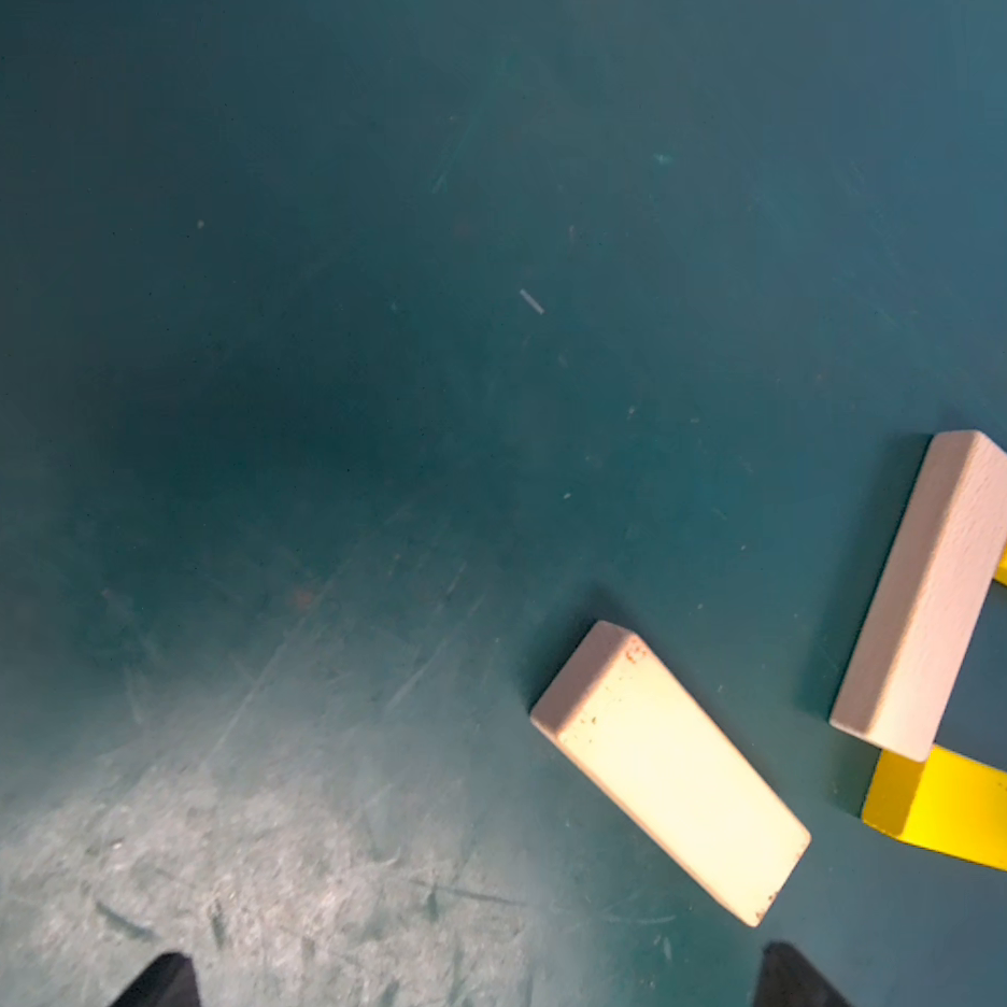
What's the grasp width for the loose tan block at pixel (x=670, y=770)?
30mm
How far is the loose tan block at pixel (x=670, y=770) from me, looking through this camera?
172mm
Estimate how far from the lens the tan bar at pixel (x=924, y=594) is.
200mm
